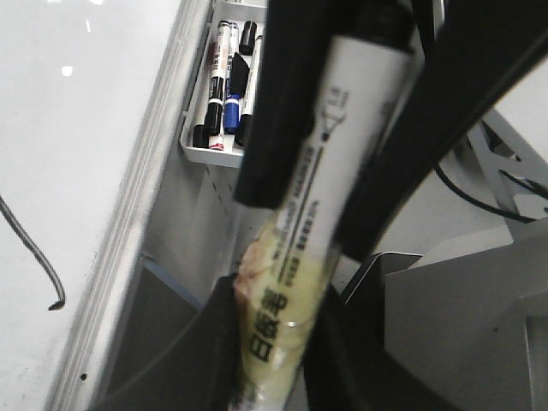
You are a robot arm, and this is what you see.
Q: Range to the surface at (497,164)?
A: 415 millimeters
Q: what depth is the surface at (357,69) at
A: 66 millimeters
Q: In terms of distance from the camera, does the surface at (117,130) exceed the surface at (1,134)? Return a boolean.
A: true
Q: What's the depth of the surface at (57,362) in this frame?
A: 174 millimeters
Q: Based on this photo, what's the distance between the surface at (51,75) and the surface at (117,130)?
A: 38 millimeters
Q: Depth of the surface at (51,75) from the viewer?
A: 199 millimeters
Q: Tell me the distance from the camera to the surface at (336,80).
A: 67 millimeters
